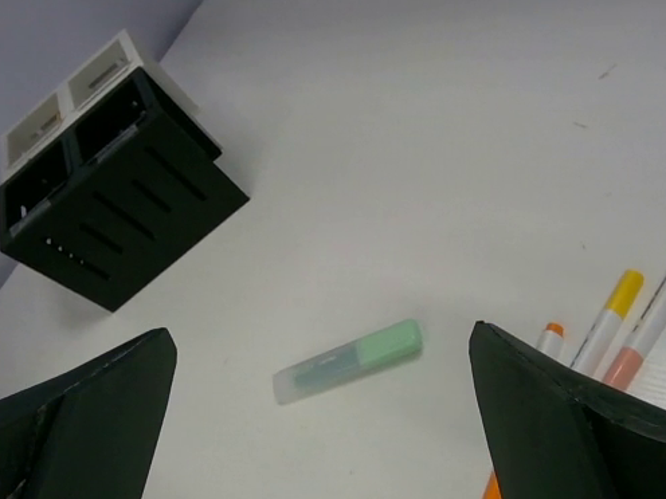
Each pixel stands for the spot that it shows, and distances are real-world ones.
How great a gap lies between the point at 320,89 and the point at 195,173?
17.7 cm

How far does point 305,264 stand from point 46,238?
0.23m

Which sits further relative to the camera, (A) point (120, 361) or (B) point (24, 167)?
(B) point (24, 167)

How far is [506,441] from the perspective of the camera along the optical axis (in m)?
0.12

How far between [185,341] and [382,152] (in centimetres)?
24.3

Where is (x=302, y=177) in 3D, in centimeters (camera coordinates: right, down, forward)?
(-2.9, -6.8, 51.2)

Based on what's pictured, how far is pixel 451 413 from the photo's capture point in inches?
12.86

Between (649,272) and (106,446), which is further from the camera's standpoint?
(649,272)

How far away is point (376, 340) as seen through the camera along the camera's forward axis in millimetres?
365

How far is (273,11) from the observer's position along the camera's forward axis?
2.384ft

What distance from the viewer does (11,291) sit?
2.204ft

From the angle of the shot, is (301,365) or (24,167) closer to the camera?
(301,365)

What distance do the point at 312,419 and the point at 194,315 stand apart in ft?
0.56

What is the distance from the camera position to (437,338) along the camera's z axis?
358 mm

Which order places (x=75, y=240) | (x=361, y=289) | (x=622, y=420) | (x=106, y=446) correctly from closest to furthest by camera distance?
(x=622, y=420) < (x=106, y=446) < (x=361, y=289) < (x=75, y=240)

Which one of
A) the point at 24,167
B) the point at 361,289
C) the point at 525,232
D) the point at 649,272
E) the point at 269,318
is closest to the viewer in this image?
the point at 649,272

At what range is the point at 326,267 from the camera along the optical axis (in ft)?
1.44

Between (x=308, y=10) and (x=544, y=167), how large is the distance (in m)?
0.42

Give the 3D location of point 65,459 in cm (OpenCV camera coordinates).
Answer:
(-4.6, 3.6, 9.0)

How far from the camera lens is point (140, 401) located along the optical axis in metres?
0.12

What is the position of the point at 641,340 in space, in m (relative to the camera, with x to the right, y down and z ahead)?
(0.172, 0.051, 0.291)

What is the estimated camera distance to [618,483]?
0.07 meters

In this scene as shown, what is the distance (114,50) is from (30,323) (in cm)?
32.5
